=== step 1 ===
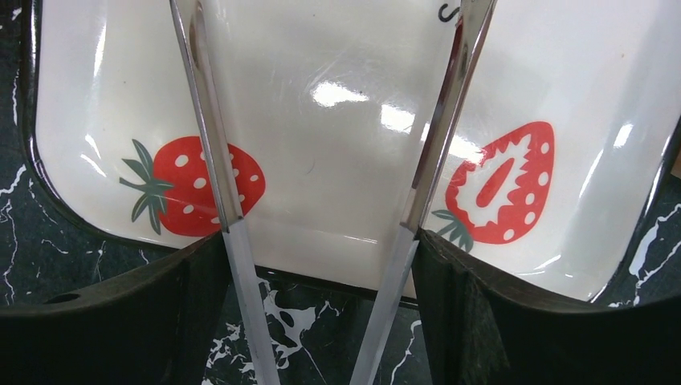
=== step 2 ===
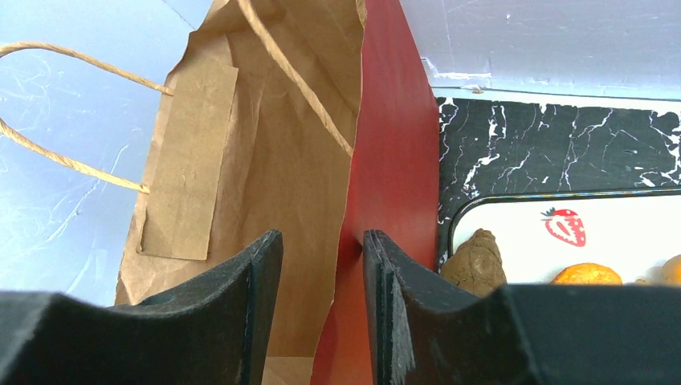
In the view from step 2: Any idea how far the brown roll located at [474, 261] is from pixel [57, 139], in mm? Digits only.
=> 511
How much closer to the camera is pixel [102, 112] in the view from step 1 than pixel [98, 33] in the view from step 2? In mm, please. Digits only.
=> 298
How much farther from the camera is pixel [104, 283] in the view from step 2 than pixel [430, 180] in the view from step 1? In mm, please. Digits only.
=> 373
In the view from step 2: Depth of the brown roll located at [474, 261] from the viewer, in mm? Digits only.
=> 295
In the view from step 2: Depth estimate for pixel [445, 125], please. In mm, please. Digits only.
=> 425
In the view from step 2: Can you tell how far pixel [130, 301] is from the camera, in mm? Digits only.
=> 185
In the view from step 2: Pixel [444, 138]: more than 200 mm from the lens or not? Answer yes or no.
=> yes
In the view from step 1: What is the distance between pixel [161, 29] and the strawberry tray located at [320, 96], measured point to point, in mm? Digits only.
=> 72
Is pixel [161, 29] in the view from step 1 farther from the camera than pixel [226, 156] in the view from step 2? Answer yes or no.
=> no
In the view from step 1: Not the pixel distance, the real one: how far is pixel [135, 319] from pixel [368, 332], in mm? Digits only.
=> 114
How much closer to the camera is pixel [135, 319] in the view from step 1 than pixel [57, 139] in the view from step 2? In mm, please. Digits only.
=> 361
